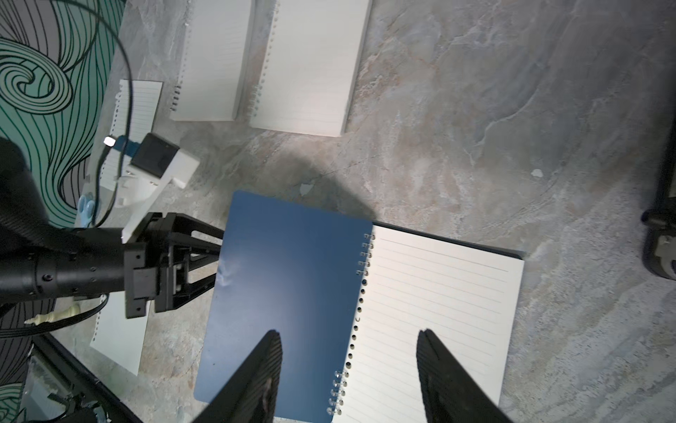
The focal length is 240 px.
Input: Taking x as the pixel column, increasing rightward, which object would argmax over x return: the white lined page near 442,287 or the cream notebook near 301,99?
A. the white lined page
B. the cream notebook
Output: A
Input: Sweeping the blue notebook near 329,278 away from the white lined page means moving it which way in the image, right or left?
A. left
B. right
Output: A
